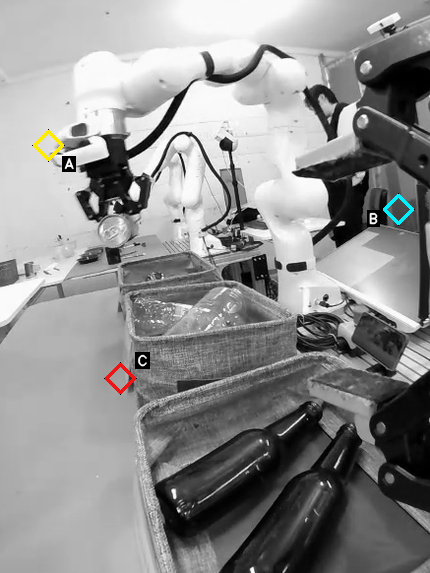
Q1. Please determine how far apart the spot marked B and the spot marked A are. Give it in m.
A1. 3.44 metres

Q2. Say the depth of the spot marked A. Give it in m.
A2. 2.88 metres

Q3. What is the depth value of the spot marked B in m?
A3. 3.23 metres

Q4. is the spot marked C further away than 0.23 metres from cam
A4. yes

